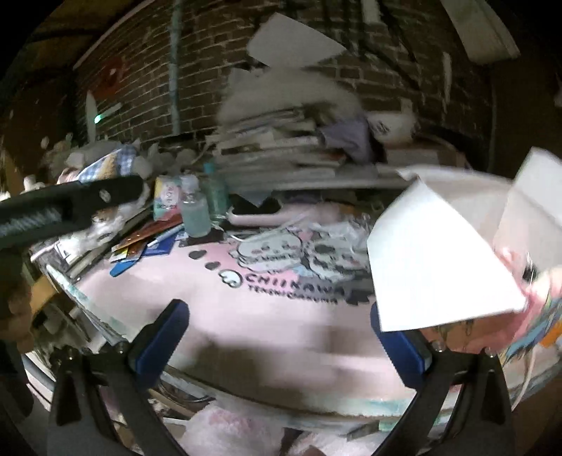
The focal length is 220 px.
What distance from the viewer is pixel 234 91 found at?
0.475m

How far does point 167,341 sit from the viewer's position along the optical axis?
3.14 inches

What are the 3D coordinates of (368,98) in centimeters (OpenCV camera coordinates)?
(27.1, -43.3, 52.4)

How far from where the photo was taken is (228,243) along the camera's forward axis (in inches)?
13.38

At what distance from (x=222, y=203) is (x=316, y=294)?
10.17 inches

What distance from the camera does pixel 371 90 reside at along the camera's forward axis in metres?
0.507

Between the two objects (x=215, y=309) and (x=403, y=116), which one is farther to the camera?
(x=403, y=116)

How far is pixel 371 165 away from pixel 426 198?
0.864 ft

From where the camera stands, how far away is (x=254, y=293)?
245mm

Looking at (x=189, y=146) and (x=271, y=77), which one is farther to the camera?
(x=189, y=146)

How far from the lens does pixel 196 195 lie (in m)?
0.330

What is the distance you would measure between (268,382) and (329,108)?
0.538 meters

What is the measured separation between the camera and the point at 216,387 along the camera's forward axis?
0.478 feet

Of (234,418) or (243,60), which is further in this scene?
(243,60)

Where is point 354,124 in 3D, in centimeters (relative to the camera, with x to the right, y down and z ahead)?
(14.3, -22.1, 36.2)

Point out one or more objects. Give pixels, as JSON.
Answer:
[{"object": "clear bottle", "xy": [195, 214]}]

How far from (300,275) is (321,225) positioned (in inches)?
4.83

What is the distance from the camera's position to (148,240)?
0.338 meters
